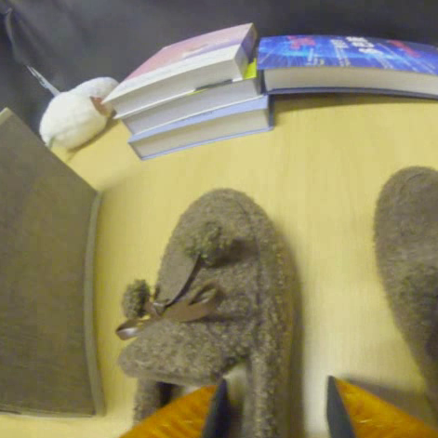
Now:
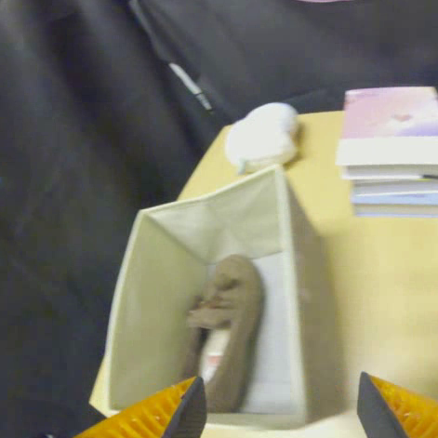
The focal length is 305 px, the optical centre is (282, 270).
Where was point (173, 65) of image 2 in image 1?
[30, 67]
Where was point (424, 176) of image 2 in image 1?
[201, 87]
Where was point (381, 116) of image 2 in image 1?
[178, 53]
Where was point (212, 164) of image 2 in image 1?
hidden
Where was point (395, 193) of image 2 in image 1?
[175, 120]
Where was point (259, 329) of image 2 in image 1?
hidden
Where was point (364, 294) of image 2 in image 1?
[129, 246]
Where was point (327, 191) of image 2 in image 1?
[122, 145]
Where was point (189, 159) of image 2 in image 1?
hidden
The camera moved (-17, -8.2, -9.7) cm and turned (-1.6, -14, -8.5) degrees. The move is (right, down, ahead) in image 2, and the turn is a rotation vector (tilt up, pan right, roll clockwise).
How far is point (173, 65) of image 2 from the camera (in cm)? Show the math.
Match in image 1: (30, 67)
Lens distortion: too large to triangulate
Depth ≈ 61.2 cm
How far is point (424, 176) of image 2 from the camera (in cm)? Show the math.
Match in image 1: (201, 87)
Lens distortion: too large to triangulate
Depth ≈ 34.3 cm
